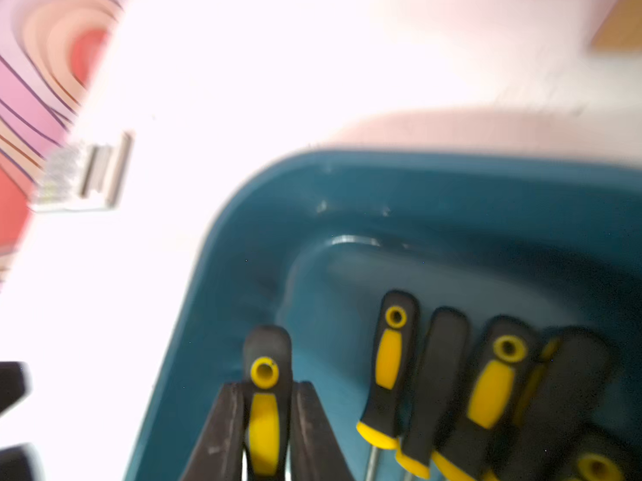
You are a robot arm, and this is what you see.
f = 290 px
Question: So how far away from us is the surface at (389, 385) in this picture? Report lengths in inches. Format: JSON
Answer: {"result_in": 5.5}

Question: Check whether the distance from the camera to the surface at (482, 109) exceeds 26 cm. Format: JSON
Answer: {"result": false}

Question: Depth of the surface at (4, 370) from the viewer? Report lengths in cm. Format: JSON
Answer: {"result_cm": 11.1}

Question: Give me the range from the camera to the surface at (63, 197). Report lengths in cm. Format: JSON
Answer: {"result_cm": 27.2}

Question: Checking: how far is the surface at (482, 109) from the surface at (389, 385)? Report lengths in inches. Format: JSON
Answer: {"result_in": 5.3}

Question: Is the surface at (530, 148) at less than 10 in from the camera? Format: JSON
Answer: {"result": true}

